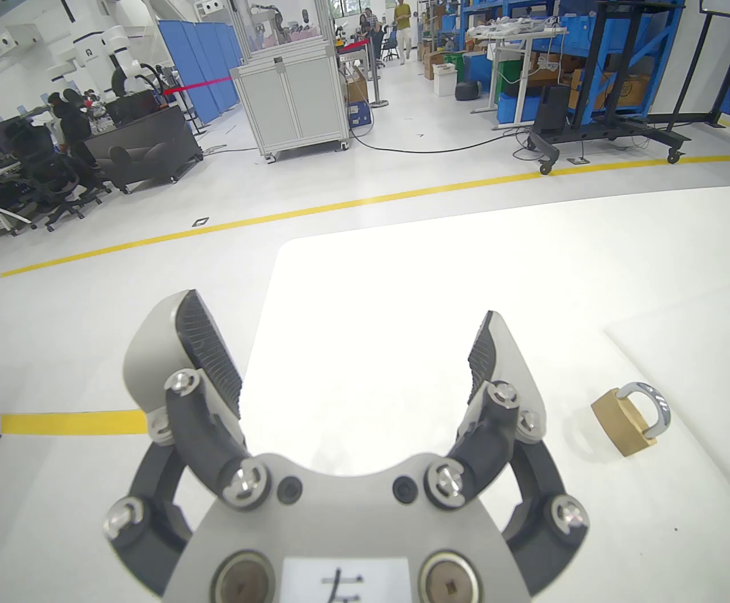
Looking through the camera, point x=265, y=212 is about 2.1 meters away.
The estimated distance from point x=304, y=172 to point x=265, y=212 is 0.7 meters.
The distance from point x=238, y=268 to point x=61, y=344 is 1.1 meters.
